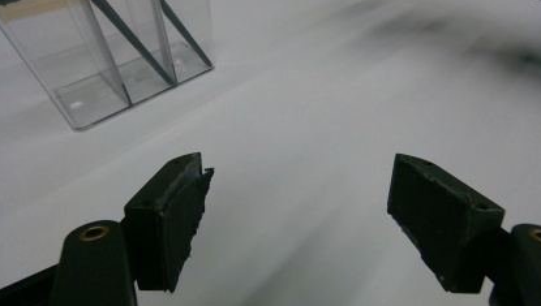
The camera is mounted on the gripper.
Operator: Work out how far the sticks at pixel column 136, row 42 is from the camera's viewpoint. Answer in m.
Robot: 0.198 meters
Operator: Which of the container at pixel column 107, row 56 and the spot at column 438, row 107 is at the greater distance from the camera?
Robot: the spot at column 438, row 107
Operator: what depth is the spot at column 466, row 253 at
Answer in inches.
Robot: 2.7 inches
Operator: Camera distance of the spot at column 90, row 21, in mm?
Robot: 170 millimeters
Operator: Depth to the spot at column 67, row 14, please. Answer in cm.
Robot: 16.0 centimeters
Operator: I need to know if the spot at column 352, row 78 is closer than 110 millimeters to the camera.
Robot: no
